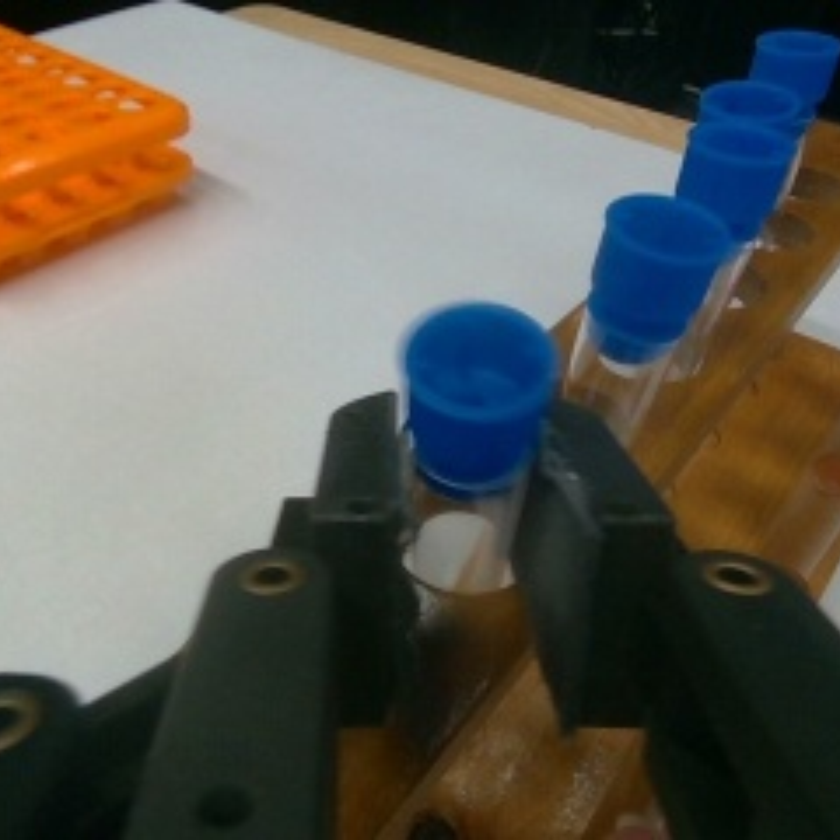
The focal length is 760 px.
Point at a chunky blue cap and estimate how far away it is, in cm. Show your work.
Location: (736, 155)
Edge pixels: (684, 158), (779, 194)
Size in pixels = sqrt((779 - 684)**2 + (194 - 158)**2) = 102 px
True size ~ 1.5 cm
Depth = focal length * true size / size in pixels = 760 * 1.5 / 102 = 11.2 cm
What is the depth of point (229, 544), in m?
0.216
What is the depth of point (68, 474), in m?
0.237
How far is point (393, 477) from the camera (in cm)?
7.9
